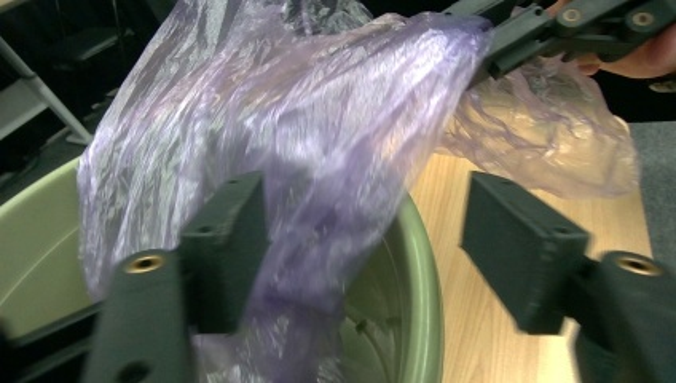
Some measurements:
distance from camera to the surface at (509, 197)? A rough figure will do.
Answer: 0.08 meters.
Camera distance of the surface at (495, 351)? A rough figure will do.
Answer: 0.27 meters.
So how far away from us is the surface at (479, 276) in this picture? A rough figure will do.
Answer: 0.31 meters.
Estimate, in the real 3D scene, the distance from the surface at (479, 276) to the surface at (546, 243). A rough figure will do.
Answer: 0.27 meters.
